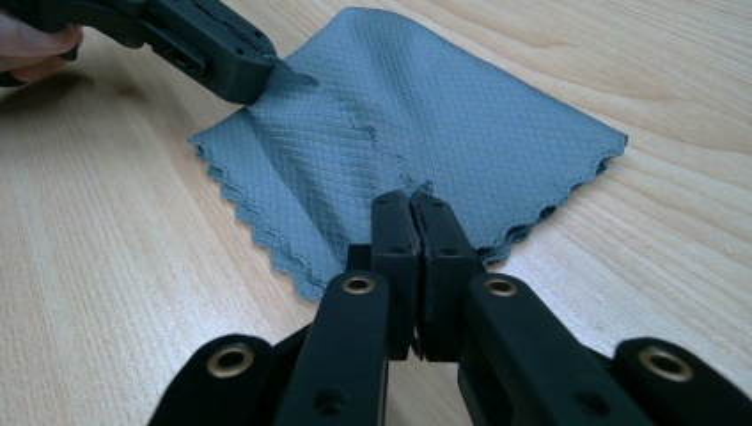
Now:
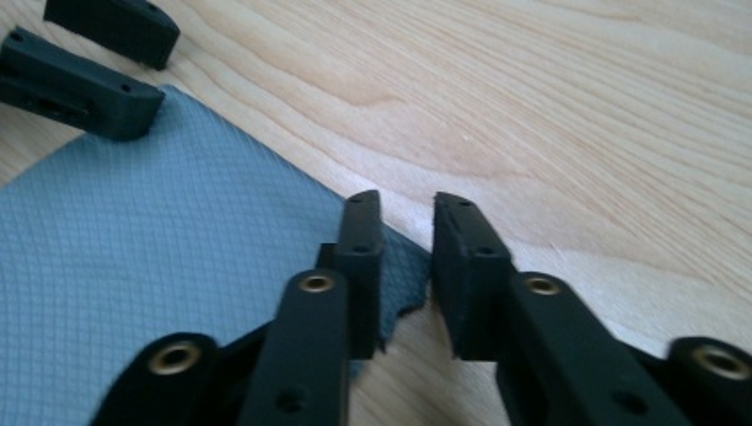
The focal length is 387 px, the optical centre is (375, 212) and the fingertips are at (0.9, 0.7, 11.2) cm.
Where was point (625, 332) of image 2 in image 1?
out of view
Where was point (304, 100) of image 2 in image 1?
[491, 41]
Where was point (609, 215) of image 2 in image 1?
out of view
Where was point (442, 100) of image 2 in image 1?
[610, 47]
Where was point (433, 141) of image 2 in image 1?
[604, 73]
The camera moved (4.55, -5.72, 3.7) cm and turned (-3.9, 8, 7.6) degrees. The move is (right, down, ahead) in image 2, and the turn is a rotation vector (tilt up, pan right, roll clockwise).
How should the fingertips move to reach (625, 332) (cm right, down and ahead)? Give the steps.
Same point in image 1: out of view, so can't triangulate
Depth by eye ~ 10.0 cm
Right of the camera = (x - centre x) * depth / focal length = (625 - 375) * 10.0 / 387 = 6.5 cm
Down from the camera = (y - centre y) * depth / focal length = (332 - 212) * 10.0 / 387 = 3.1 cm
From the fingertips = (right, down, depth) - fingertips = (6.5, 3.1, 10.0) - (0.9, 0.7, 11.2) = (5.6, 2.4, -1.2) cm
Would the fingertips close on that exact spot? no
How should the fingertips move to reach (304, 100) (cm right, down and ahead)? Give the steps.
Same point in image 1: (491, 41)
Lens distortion: small
Corrected for the turn = (491, 41) rotated by (3.9, -8, -7.6) degrees = (412, 3)
Parallax in x = 412 - 304 = 108 px
Pixels from centre = 412 - 375 = 37 px
Depth = (focal length * move right - pixels from centre * move ahead) / parallax = (387 * 4.55 - 37 * 3.7) / 108 = (1760.85 - 136.9) / 108 = 1623.95 / 108 = 15.0 cm
Right of the camera = (x - centre x) * depth / focal length = (304 - 375) * 15.0 / 387 = -2.8 cm
Down from the camera = (y - centre y) * depth / focal length = (100 - 212) * 15.0 / 387 = -4.3 cm
From the fingertips = (right, down, depth) - fingertips = (-2.8, -4.3, 15.0) - (0.9, 0.7, 11.2) = (-3.7, -5.0, 3.8) cm
Would the fingertips close on that exact spot? no
